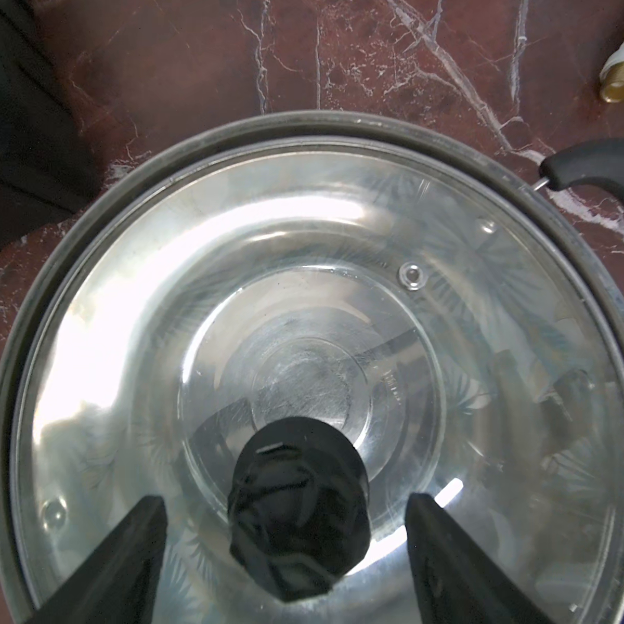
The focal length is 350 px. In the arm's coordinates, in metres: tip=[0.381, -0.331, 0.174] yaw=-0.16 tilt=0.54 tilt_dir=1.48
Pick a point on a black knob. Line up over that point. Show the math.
Black knob: at (296, 518)
Where the gripper would land: (285, 507)
Gap right in the image ≈ 0.003 m
Gap up in the image ≈ 0.000 m
Image right, in the arm's axes = (cos(yaw), sin(yaw)) = (cos(-0.16), sin(-0.16)) = (0.987, -0.159)
Image up, in the arm's axes = (-sin(yaw), cos(yaw)) = (0.159, 0.987)
Move = gap right × image right + gap up × image up = 0.003 × (0.987, -0.159) + 0.000 × (0.159, 0.987) = (0.003, 0.000) m
New position = tip + move = (0.381, -0.331) + (0.003, 0.000) = (0.384, -0.331) m
Length of the move = √(0.003² + 0.000²) = 0.003 m
Already lined up (within 0.02 m)? 0.003 < 0.02, so yes
